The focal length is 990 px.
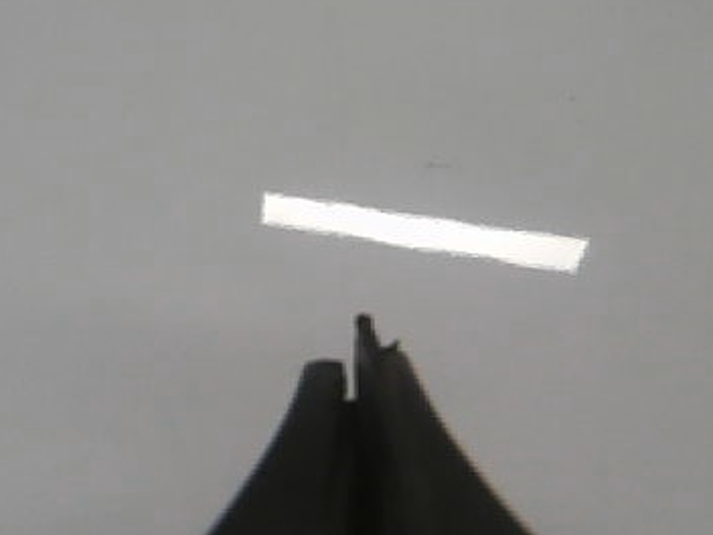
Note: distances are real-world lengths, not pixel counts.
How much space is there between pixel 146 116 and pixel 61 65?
0.04m

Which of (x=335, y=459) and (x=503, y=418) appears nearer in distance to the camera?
(x=335, y=459)

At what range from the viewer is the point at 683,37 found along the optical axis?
1.123 ft

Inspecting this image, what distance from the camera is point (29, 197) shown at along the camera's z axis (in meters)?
0.34

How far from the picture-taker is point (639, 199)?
1.122ft

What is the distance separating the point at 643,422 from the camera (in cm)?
34.2

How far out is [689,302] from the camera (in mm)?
342

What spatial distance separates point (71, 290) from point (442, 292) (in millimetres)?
126

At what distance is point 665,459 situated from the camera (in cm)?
34.2

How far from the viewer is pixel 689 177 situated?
1.122 feet

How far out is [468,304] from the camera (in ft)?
1.12

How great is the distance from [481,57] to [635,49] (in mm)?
53

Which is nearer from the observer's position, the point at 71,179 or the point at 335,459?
the point at 335,459

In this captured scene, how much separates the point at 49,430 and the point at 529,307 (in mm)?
166

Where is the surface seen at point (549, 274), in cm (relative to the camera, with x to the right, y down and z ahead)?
(6.6, 0.2, 34.2)

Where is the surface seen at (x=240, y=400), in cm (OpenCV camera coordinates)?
(-3.9, 4.4, 34.1)

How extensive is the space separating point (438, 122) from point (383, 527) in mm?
267

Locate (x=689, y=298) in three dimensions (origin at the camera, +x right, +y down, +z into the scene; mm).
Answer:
(112, 10, 342)

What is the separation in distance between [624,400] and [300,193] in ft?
0.42

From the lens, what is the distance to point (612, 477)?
34.1 centimetres
